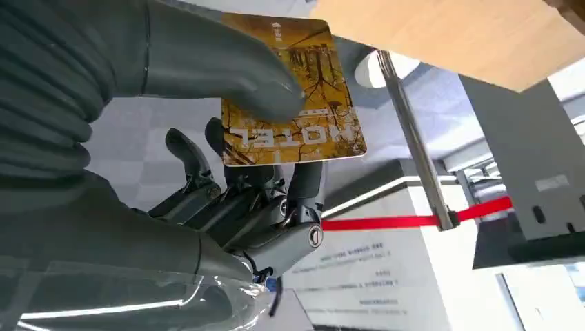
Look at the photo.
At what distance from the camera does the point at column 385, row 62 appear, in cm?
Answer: Roughly 112.1 cm from the viewpoint.
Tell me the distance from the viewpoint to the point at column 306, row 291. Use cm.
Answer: About 246.6 cm.
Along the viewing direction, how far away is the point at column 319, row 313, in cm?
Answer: Its depth is about 237.4 cm.
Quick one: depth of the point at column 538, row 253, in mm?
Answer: Roughly 783 mm.
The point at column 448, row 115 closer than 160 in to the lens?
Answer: Yes
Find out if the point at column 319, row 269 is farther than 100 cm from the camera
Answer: Yes
